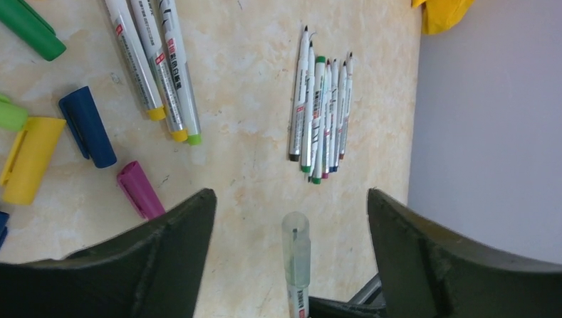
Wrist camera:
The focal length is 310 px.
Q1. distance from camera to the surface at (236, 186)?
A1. It's about 26 centimetres away.

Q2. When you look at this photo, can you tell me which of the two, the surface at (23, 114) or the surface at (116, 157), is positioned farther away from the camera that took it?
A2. The more distant is the surface at (116, 157).

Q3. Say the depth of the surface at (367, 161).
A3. I'd estimate 47 centimetres.

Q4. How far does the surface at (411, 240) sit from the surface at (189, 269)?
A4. They're about 8 centimetres apart.

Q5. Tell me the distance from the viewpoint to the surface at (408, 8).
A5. The surface at (408, 8) sits about 55 centimetres away.

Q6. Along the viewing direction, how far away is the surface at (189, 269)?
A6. I'd estimate 11 centimetres.

